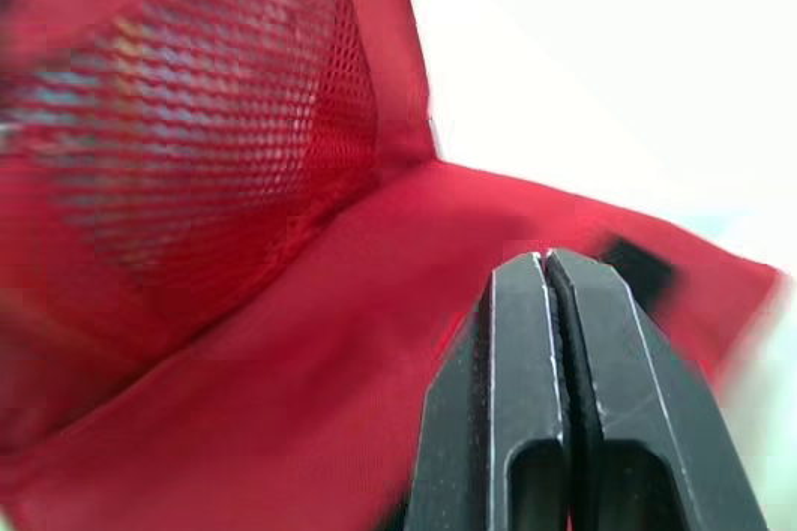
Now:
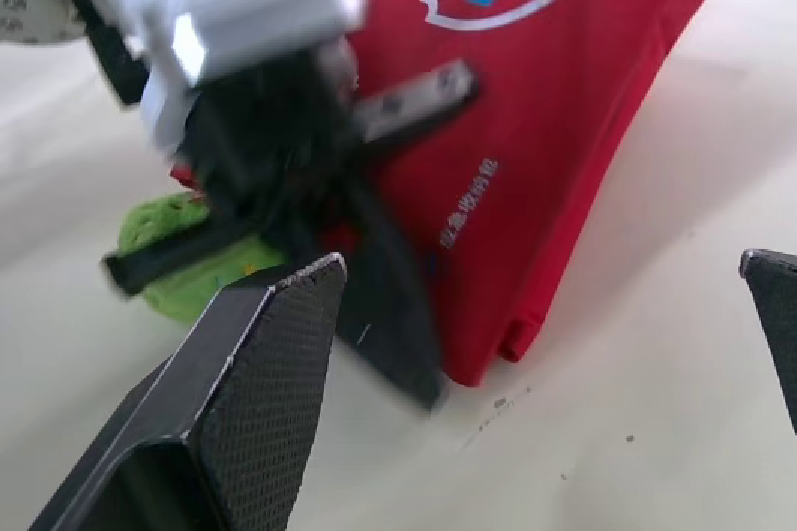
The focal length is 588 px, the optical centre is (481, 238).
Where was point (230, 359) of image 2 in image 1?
on the gripper
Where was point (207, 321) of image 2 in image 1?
on the gripper
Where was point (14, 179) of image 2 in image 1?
out of view
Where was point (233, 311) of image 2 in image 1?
on the gripper
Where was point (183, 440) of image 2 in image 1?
on the gripper
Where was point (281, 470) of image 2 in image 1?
on the gripper
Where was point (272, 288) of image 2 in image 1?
on the gripper
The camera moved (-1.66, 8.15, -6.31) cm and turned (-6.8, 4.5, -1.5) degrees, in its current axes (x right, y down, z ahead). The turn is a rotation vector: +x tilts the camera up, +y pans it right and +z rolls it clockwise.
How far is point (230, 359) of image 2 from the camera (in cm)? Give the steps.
In image 1: it moves with the camera, so can't triangulate
Depth ≈ 6.4 cm
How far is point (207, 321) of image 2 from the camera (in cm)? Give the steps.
In image 1: it moves with the camera, so can't triangulate
Depth ≈ 7.0 cm
